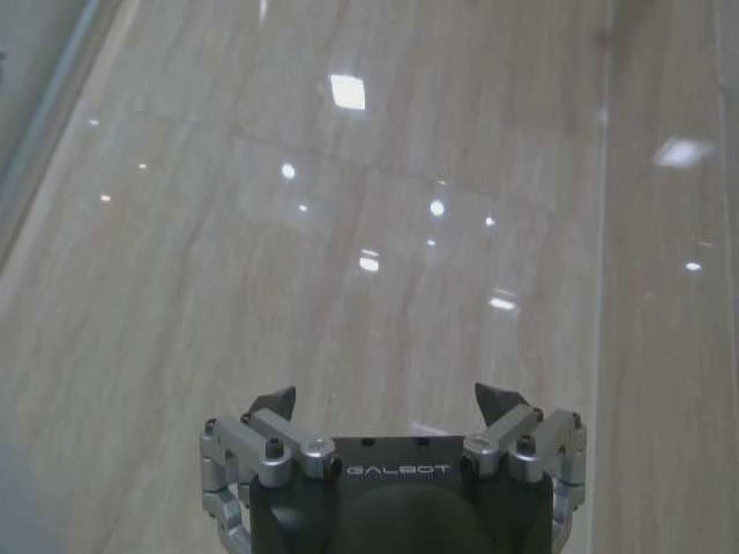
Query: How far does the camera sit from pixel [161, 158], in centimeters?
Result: approx. 73.6 cm
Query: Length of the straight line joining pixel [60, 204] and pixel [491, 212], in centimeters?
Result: approx. 83.1 cm
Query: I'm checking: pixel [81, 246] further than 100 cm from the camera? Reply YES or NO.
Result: NO
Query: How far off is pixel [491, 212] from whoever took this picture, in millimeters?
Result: approx. 658 mm
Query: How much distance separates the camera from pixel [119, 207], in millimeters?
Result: approx. 716 mm
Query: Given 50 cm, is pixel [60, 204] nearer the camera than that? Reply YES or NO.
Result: NO
